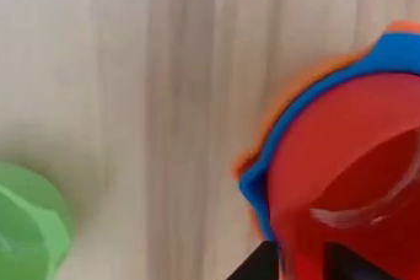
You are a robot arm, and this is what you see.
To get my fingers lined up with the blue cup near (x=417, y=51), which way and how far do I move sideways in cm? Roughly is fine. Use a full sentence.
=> The TCP must translate sideways to align with the blue cup near (x=417, y=51), by 3 cm to the right.
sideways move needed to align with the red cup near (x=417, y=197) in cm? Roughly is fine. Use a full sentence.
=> The left/right displacement of the red cup near (x=417, y=197) relative to the tool tip is 5 cm to the right.
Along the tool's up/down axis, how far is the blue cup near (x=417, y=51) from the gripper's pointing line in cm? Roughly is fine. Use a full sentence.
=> In the gripper frame, the blue cup near (x=417, y=51)'s up/down displacement from the approach line is 5 cm up.
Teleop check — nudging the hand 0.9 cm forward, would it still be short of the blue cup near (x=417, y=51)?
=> Yes.
